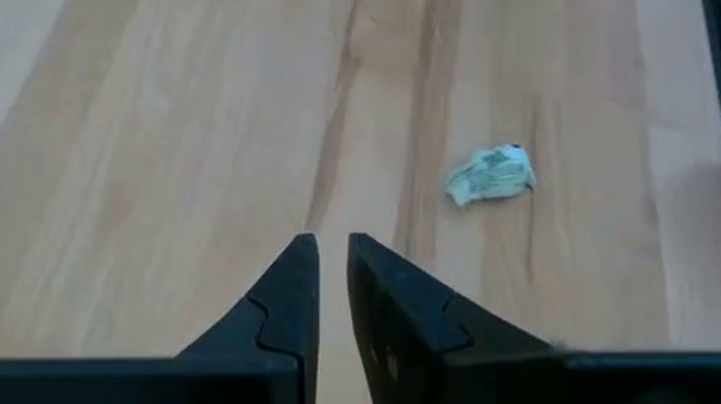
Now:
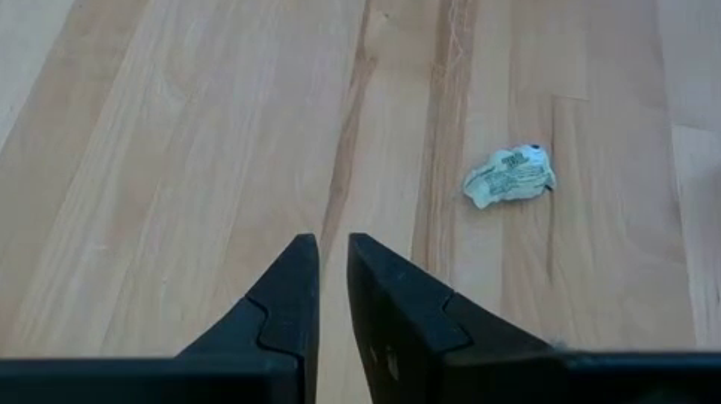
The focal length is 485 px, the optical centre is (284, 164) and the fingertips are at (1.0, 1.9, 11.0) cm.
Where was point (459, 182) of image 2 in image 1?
[440, 180]
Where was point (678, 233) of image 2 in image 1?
[654, 231]
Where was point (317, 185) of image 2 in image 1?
[301, 182]
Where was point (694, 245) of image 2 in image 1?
[670, 242]
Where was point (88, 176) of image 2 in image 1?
[77, 173]
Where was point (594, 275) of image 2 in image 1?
[573, 271]
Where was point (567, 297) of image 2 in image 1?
[547, 293]
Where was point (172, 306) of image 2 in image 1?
[158, 300]
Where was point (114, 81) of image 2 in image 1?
[104, 80]
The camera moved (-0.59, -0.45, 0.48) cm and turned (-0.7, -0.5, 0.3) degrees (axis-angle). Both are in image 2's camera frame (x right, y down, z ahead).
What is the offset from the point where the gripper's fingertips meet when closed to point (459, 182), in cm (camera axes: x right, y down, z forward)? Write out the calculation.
Same point in image 1: (440, 180)
Lens distortion: small
Without the rotation = (440, 180) rotated by (0.7, 0.5, -0.3) degrees = (445, 173)
Shift in x = 445 − 459 = -14 px
Pixels from centre = 445 − 284 = 161 px
Depth = (focal length × move right − pixels from centre × move ahead) ÷ shift = (485 × (-0.59) − 161 × 0.48) ÷ (-14) = (-286.15 − 77.28) ÷ (-14) = -363.43 ÷ (-14) = 26.0 cm
Right of the camera = (x − centre x) × depth ÷ focal length = (459 − 284) × 26.0 ÷ 485 = 9.4 cm
Down from the camera = (y − centre y) × depth ÷ focal length = (182 − 164) × 26.0 ÷ 485 = 1.0 cm
From the fingertips = (right, down, depth) − fingertips = (9.4, 1.0, 26.0) − (1.0, 1.9, 11.0) = (8.4, -0.9, 15.0) cm
Is that point where the fingertips would close? no
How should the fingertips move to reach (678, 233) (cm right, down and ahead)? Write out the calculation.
Same point in image 1: (654, 231)
Lens distortion: small
Without the rotation = (654, 231) rotated by (0.7, 0.5, -0.3) degrees = (660, 223)
Shift in x = 660 − 678 = -18 px
Pixels from centre = 660 − 284 = 376 px
Depth = (focal length × move right − pixels from centre × move ahead) ÷ shift = (485 × (-0.59) − 376 × 0.48) ÷ (-18) = (-286.15 − 180.48) ÷ (-18) = -466.63 ÷ (-18) = 25.9 cm
Right of the camera ≈ 21.3 cm
Down from the camera ≈ 3.7 cm
From the fingertips = (right, down, depth) − fingertips = (21.3, 3.7, 25.9) − (1.0, 1.9, 11.0) = (20.3, 1.8, 14.9) cm
Is that point where the fingertips would close? no
